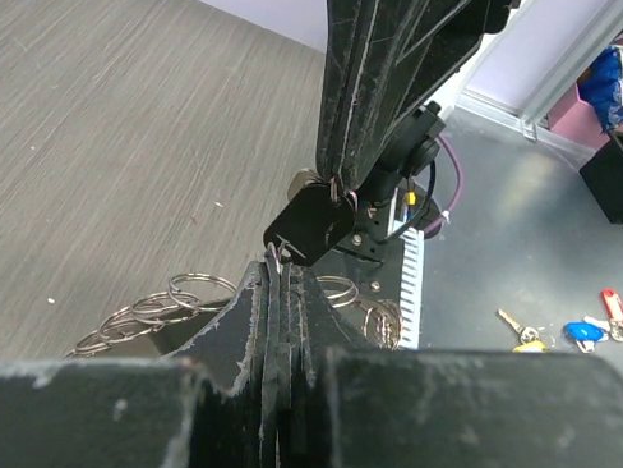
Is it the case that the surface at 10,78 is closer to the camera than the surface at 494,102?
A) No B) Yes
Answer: B) Yes
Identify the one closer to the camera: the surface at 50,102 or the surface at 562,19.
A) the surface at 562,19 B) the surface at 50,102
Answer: B) the surface at 50,102
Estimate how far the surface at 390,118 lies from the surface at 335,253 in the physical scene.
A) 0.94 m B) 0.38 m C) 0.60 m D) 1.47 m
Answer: B) 0.38 m
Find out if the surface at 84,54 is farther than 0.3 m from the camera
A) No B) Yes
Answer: B) Yes
